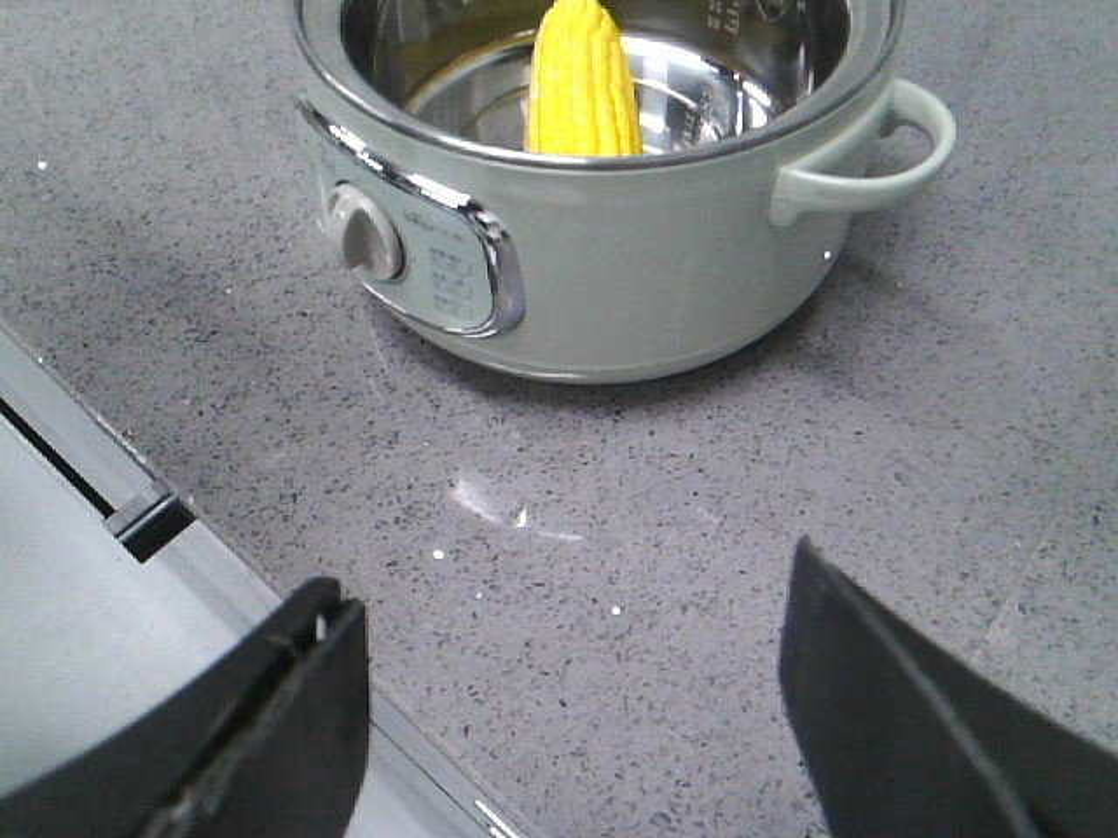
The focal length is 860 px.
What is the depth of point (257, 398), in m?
0.388
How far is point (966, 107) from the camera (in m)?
0.507
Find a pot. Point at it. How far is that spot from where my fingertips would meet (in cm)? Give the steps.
Where the fingertips would meet: pixel (575, 634), depth ≈ 11.7 cm
Pot: pixel (556, 269), depth ≈ 30.5 cm
Ahead = object depth - fingertip depth = 30.5 - 11.7 = 18.8 cm
Right of the fingertips ≈ -0.2 cm
Down from the fingertips ≈ -7.8 cm
Total distance = √(ahead² + right² + down²) = √(18.8² + (-0.2)² + (-7.8)²) = 20.4 cm
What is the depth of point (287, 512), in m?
0.354
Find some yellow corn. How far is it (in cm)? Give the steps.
Position in the image: (580, 91)
Edges: (531, 77), (631, 77)
Apparent span = 631 - 531 = 100 px
Actual span ≈ 4.4 cm
Depth = focal length · actual span / apparent span = 860 · 4.4 / 100 = 37.8 cm
